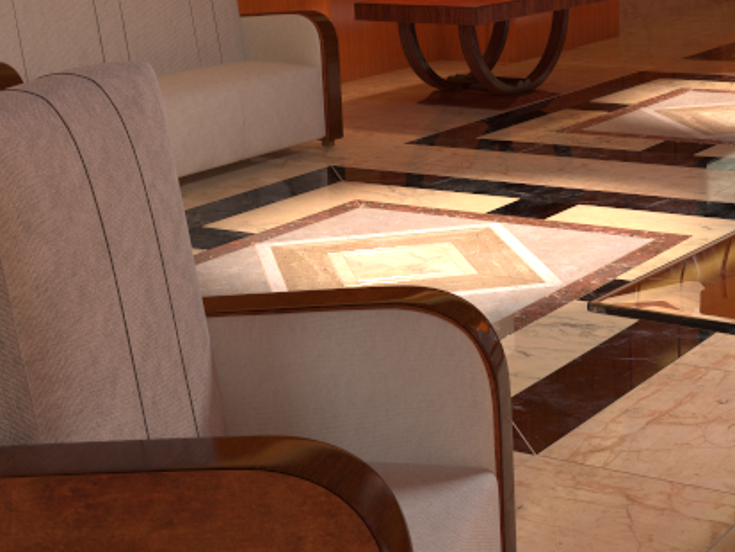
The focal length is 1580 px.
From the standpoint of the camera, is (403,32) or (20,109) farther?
(403,32)

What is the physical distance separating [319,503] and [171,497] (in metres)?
0.17

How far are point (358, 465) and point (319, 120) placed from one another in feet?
16.2

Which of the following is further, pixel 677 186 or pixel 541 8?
pixel 541 8

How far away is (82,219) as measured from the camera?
6.57 ft

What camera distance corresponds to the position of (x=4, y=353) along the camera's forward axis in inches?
74.9

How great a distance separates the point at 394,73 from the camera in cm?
893

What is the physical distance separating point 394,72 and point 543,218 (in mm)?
3801

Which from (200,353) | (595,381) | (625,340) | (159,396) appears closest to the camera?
(159,396)

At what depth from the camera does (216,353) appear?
2.40 meters

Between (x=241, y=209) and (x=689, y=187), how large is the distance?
1.62 meters

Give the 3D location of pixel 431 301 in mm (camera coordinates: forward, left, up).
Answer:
(2346, -95, -37)

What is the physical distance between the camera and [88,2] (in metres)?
6.13

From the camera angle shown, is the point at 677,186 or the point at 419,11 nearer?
the point at 677,186

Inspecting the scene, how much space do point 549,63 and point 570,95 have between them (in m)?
0.20

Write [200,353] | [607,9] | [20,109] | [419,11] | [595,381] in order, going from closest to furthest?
[20,109], [200,353], [595,381], [419,11], [607,9]

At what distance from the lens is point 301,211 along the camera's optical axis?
565 centimetres

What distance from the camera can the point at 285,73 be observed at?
6478 millimetres

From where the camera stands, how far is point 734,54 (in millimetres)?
9065

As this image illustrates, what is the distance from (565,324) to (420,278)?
2.12 feet

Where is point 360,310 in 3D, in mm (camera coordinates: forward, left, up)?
(2343, 9, -49)

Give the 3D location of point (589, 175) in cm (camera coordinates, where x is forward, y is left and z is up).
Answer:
(598, -85, 38)

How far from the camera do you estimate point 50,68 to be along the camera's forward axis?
598 cm
